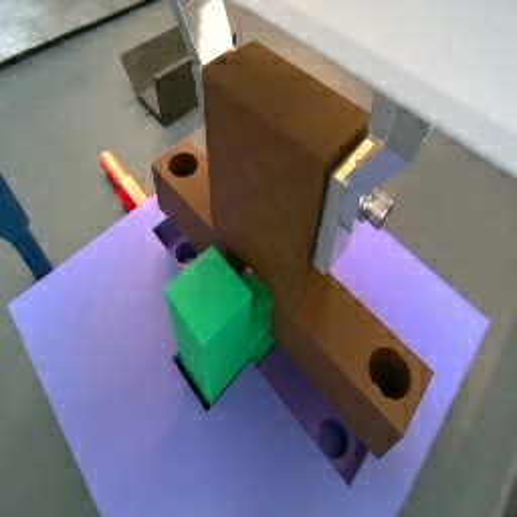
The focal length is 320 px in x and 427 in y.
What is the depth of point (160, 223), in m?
0.243
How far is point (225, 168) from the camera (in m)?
0.146
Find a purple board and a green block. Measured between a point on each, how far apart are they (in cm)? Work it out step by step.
Purple board: pixel (97, 334), depth ≈ 19.8 cm
Green block: pixel (209, 303), depth ≈ 14.9 cm
Gap across the image ≈ 7.9 cm
Depth gap = 19.8 − 14.9 = 4.9 cm
Straight-line distance = √(gap across the image² + depth gap²) = √(7.9² + 4.9²) = 9.3 cm
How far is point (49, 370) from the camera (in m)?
0.186
